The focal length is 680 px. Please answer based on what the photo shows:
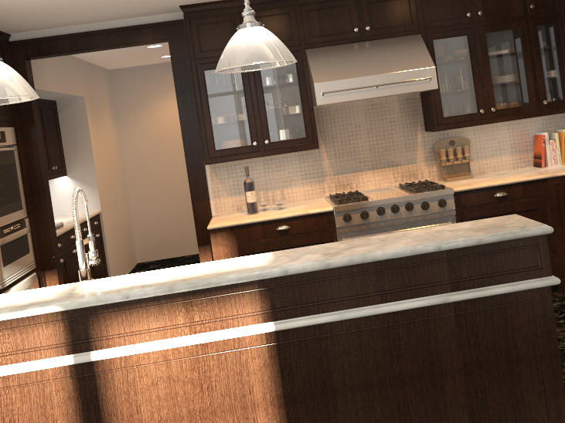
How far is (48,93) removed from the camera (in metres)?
6.48

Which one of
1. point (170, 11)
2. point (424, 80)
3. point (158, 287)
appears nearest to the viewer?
point (158, 287)

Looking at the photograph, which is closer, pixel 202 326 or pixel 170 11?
pixel 202 326

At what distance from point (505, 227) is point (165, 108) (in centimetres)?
712

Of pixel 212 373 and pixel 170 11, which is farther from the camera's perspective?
pixel 170 11

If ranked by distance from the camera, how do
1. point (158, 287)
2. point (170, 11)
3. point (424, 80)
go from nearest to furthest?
point (158, 287) < point (424, 80) < point (170, 11)

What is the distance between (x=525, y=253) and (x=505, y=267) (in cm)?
9

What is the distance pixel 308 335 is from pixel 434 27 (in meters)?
3.59

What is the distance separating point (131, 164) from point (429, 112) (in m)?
4.89

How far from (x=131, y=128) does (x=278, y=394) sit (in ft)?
23.3

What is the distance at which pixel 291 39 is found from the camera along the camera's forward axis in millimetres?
5240

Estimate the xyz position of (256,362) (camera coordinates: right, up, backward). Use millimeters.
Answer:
(-86, -517, -2440)

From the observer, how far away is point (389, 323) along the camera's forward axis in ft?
7.98

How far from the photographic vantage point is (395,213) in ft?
16.7

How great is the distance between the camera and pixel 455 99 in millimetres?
5353

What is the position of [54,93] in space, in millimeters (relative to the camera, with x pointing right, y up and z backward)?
(-2168, 1129, -6489)

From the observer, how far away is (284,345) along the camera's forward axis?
2.44m

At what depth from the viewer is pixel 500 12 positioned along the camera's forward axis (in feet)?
17.3

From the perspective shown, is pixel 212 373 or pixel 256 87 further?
pixel 256 87

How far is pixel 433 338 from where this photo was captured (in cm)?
246

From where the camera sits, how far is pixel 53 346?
2.40 m

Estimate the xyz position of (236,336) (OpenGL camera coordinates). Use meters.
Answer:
(-0.15, -0.42, -2.40)

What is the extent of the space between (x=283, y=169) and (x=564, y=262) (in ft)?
7.61
